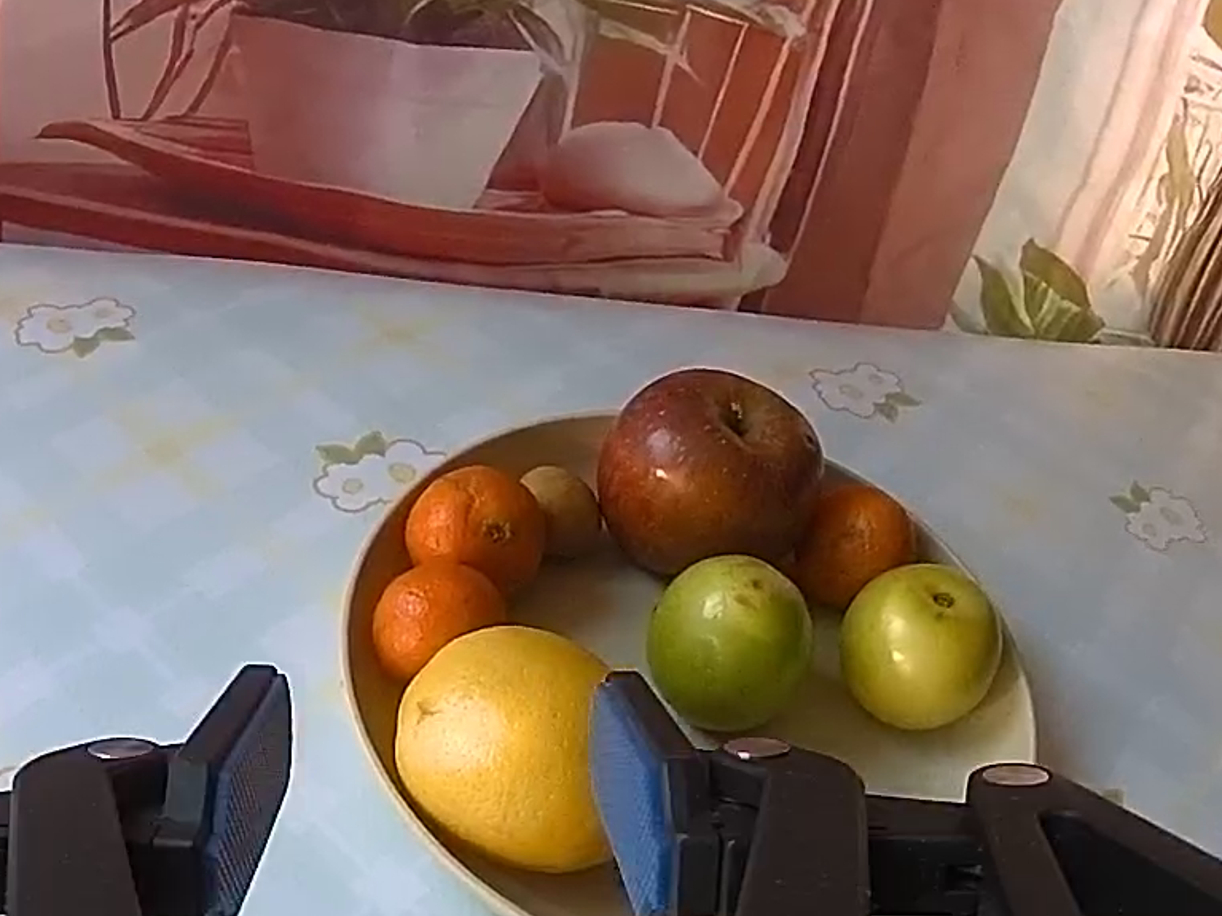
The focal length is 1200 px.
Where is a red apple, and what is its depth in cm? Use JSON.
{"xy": [712, 467], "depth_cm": 32.3}
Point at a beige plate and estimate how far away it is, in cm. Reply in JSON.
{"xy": [598, 598], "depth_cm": 34.6}
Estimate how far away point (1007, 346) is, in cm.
50.1
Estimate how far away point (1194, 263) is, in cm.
60.4
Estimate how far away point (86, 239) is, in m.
0.594
